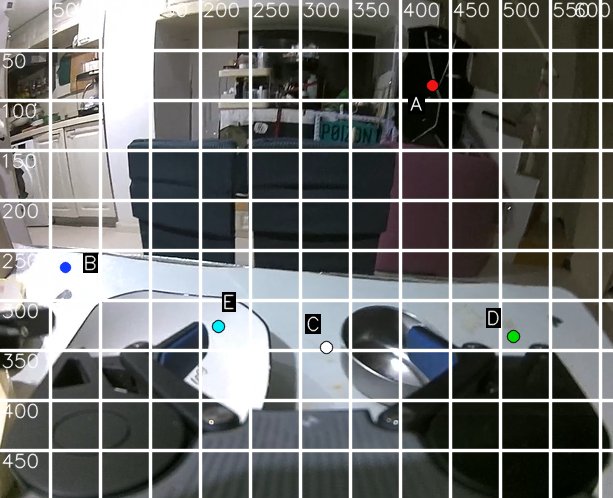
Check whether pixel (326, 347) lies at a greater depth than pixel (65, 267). no
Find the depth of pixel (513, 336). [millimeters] Pixel (513, 336) sits about 305 millimeters away.
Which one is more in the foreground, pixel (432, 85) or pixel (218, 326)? It's pixel (218, 326).
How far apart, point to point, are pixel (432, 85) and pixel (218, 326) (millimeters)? Roughly 1699 millimeters in a straight line.
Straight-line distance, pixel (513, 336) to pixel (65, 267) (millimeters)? Just about 648 millimeters.
